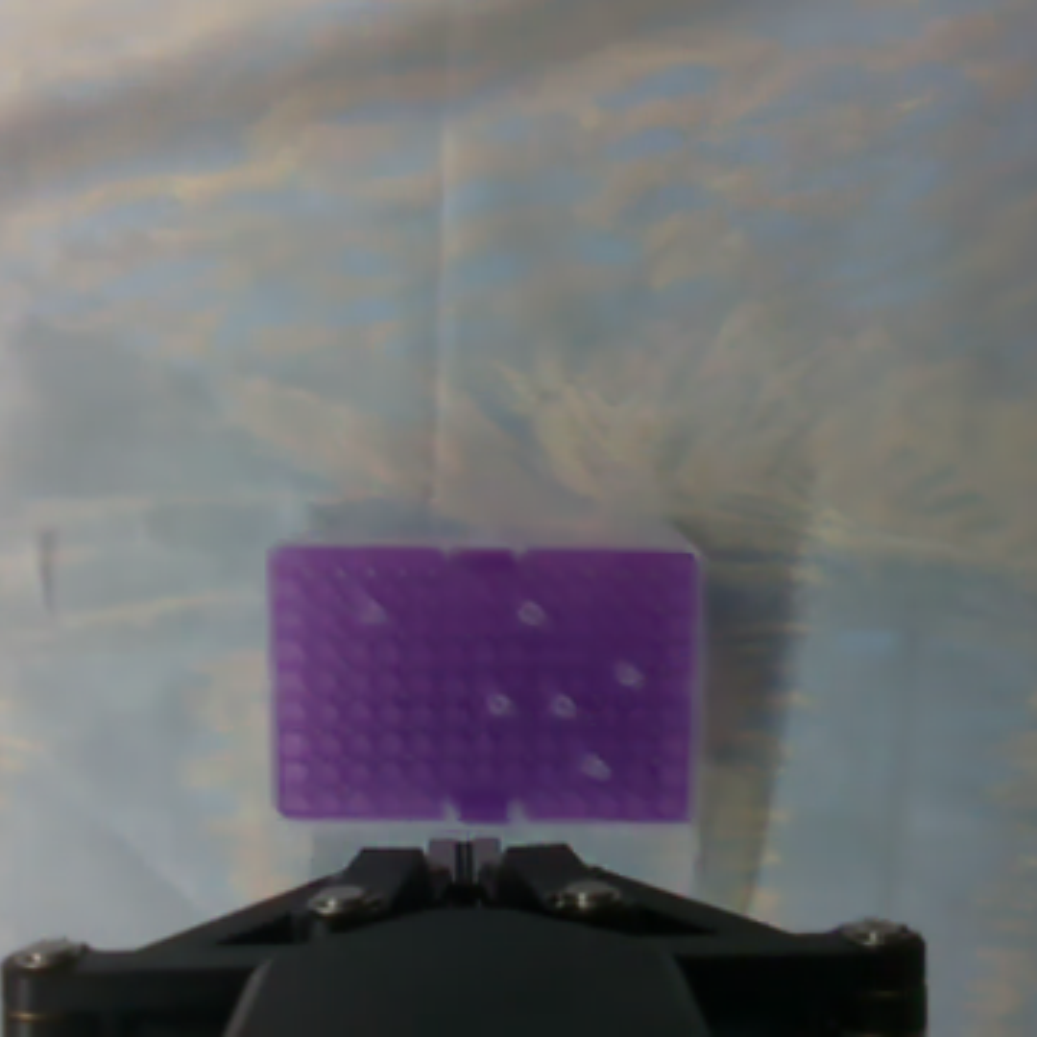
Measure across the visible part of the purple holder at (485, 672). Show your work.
Actual span ≈ 11.7 cm
Opposite edges: (276, 682), (693, 688)
Span in pixels = √((693 − 276)² + (688 − 682)²) = 417 px
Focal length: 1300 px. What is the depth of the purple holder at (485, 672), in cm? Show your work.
Depth = focal length × actual span ÷ span in pixels = 1300 × 11.7 ÷ 417 = 36.5 cm
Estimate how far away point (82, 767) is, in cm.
41.4
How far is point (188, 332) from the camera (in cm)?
39.0
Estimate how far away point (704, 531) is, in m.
0.404
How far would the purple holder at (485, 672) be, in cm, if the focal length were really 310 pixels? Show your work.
Depth = focal length × actual span ÷ span in pixels = 310 × 11.7 ÷ 417 = 8.7 cm
